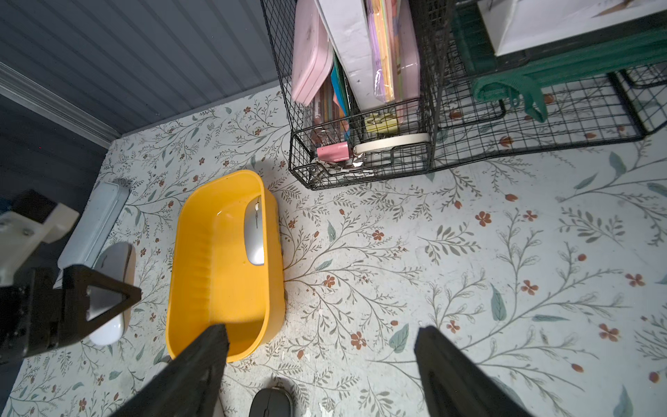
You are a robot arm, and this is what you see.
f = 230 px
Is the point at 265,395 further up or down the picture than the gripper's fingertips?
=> down
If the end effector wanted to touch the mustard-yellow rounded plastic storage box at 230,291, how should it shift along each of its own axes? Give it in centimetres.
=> left by 15 cm, down by 20 cm, forward by 22 cm
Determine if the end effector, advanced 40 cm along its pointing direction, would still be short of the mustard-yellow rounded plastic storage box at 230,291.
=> no
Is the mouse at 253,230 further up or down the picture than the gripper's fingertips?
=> up
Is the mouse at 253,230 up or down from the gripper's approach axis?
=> down
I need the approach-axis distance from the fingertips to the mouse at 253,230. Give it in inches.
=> 10 in
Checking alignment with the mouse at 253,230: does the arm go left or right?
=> left
